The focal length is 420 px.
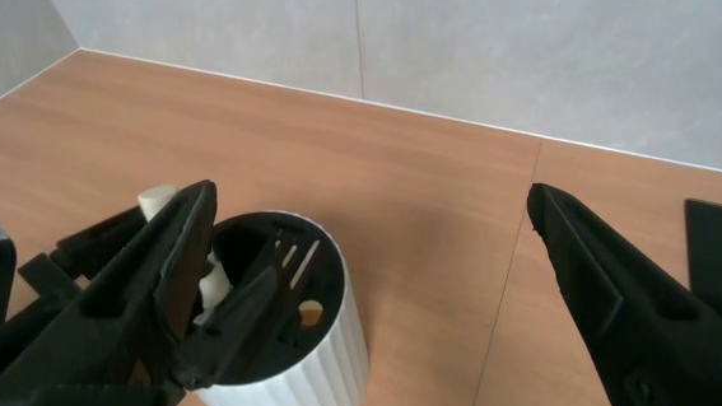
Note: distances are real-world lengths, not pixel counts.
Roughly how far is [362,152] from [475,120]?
0.633 feet

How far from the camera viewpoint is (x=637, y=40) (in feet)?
1.702

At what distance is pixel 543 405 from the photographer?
44.3 cm

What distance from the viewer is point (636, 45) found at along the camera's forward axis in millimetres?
523

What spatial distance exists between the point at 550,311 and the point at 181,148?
675 millimetres

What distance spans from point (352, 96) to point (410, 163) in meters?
0.191

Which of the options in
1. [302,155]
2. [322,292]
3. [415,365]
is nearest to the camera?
[322,292]

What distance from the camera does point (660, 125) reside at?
580 millimetres

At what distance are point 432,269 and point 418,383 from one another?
149mm

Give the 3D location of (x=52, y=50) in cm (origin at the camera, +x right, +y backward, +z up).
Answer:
(-72.9, -95.7, 36.2)

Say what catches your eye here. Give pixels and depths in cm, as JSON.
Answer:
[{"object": "holder", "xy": [302, 339], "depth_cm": 29.6}]

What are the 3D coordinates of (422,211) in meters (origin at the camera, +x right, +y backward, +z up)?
(0.090, -0.630, -0.013)

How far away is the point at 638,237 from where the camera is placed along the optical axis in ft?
1.859

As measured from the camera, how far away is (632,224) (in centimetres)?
57.8

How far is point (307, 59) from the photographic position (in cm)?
75.3

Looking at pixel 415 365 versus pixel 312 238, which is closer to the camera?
pixel 312 238

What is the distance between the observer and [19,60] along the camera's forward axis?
2.968 feet

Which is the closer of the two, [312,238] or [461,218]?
[312,238]
